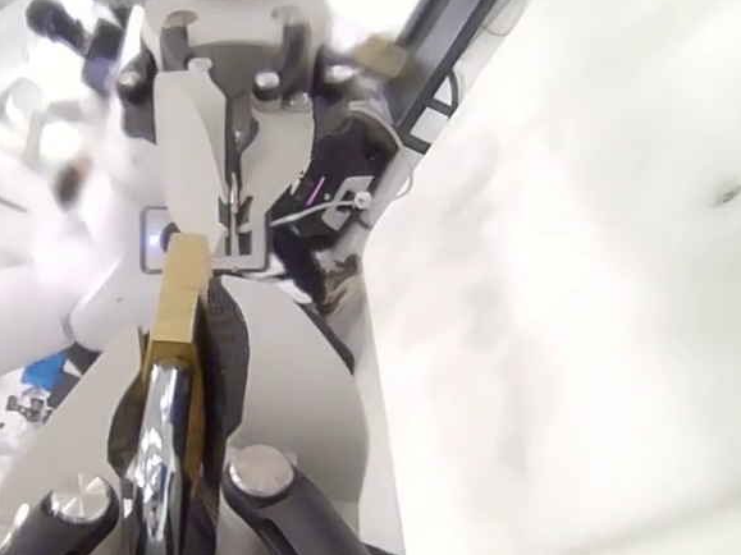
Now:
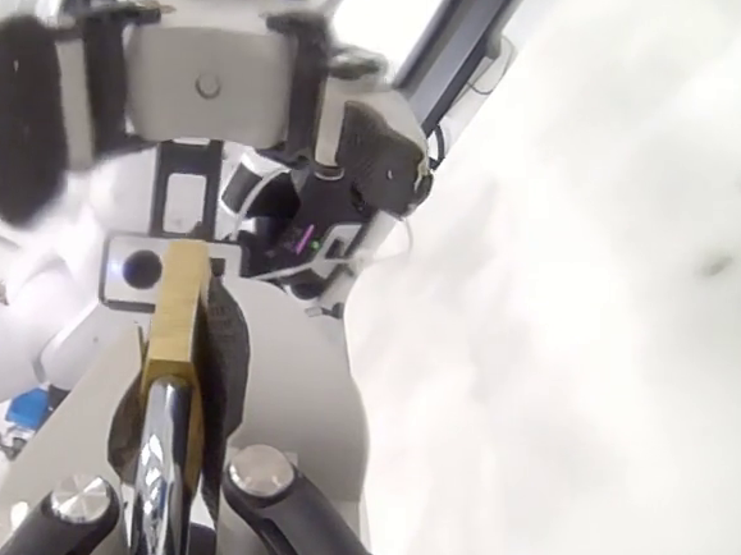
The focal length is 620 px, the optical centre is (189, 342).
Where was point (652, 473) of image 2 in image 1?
[663, 393]
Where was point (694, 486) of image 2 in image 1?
[702, 402]
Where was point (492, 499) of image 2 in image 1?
[510, 426]
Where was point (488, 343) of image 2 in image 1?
[506, 281]
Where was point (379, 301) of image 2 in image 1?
[399, 243]
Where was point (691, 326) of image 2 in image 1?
[702, 254]
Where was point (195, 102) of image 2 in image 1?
moved
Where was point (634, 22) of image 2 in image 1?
out of view
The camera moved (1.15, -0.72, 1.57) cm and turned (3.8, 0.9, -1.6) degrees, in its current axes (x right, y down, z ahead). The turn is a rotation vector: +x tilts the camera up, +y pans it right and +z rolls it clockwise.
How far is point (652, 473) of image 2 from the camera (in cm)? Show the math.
Same point in image 1: (663, 393)
Lens distortion: too large to triangulate
Estimated depth: about 20.8 cm
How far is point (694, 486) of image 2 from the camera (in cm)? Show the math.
Same point in image 1: (702, 402)
Lens distortion: too large to triangulate
Estimated depth: about 19.2 cm
